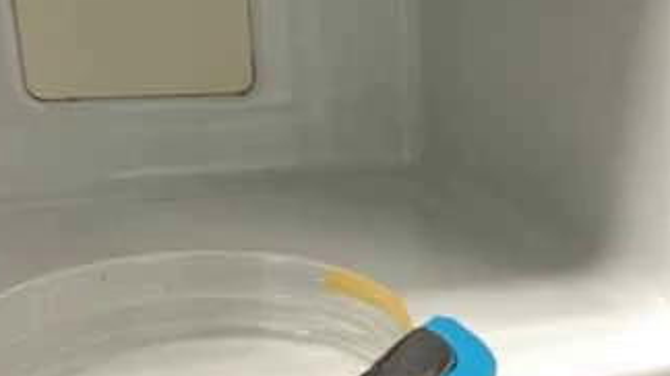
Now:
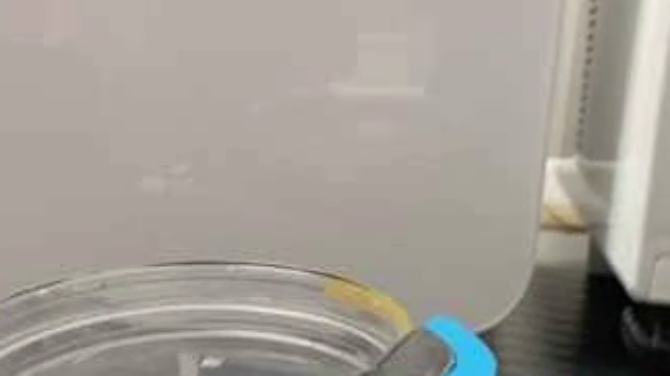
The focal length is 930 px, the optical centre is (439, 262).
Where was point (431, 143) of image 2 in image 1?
out of view
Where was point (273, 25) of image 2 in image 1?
out of view
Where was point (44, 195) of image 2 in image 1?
out of view
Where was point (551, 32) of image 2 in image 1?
out of view
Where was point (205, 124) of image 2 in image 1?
out of view
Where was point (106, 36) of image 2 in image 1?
out of view
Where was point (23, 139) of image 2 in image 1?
out of view
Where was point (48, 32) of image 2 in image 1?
out of view
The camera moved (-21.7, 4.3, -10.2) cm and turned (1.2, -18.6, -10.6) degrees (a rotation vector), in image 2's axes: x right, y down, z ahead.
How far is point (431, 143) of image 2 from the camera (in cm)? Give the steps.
In image 1: out of view, so can't triangulate
Estimated depth ≈ 32.4 cm
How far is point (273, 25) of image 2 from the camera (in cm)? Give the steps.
In image 1: out of view, so can't triangulate
Estimated depth ≈ 32.3 cm
